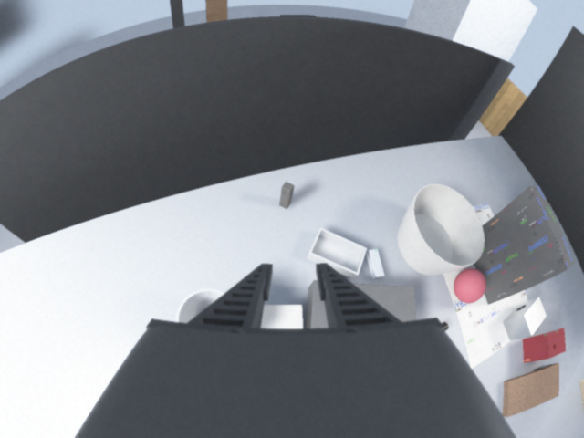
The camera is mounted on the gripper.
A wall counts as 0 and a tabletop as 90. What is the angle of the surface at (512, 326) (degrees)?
0
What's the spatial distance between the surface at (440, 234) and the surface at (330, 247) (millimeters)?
257
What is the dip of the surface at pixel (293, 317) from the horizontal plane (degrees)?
0
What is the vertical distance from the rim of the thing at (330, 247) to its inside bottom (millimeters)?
21
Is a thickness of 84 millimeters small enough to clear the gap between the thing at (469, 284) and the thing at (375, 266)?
Yes.
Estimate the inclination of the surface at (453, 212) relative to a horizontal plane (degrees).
80
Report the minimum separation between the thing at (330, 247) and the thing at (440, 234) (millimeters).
75
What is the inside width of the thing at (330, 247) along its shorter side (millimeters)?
49
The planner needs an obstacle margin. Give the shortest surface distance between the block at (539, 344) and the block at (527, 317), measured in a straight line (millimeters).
27
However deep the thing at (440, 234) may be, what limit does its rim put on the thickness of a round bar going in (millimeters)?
168
